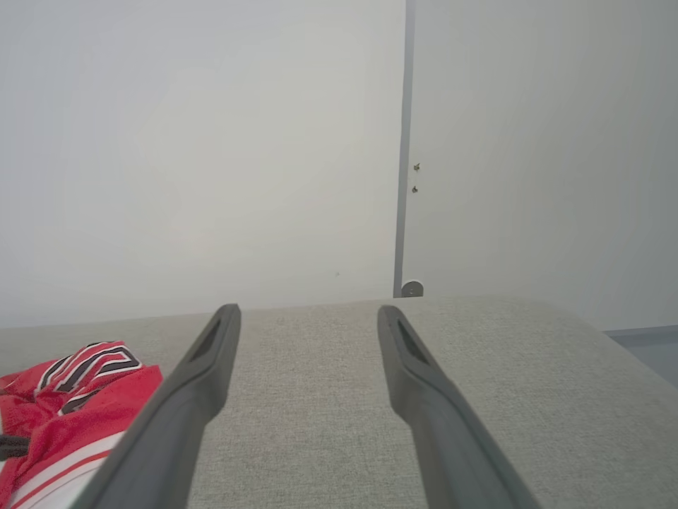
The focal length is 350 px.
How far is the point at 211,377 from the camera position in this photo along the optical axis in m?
0.077

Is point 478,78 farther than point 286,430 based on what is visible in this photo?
Yes

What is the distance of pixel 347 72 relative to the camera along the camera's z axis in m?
0.519

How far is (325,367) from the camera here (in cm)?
29.7

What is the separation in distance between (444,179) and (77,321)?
2.280 ft

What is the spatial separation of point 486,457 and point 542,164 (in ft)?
2.324

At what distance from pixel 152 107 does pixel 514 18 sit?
559 millimetres

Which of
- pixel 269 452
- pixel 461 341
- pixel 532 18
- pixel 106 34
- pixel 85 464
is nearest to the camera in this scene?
pixel 85 464

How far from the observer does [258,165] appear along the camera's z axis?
1.766 feet

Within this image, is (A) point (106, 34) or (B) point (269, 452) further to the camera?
(A) point (106, 34)

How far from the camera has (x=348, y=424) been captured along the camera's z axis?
23.8 centimetres

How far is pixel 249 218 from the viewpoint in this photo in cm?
55.9

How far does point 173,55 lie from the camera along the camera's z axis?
0.479 meters

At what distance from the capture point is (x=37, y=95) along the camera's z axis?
1.513 ft

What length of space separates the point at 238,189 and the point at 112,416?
0.403 meters

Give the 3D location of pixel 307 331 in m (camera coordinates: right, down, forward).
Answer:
(-0.032, 0.080, 0.358)

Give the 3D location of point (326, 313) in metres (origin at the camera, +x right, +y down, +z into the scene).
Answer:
(-0.014, 0.069, 0.404)

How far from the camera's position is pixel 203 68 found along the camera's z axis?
489mm

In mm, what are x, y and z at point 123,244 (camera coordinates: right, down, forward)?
(-351, -17, 541)

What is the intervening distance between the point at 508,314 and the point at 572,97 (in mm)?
448

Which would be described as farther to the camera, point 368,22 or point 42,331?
point 368,22

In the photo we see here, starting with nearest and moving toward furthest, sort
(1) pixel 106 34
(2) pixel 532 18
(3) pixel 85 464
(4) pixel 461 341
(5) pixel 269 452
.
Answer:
(3) pixel 85 464 < (5) pixel 269 452 < (4) pixel 461 341 < (1) pixel 106 34 < (2) pixel 532 18

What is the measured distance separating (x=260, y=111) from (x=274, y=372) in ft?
1.276
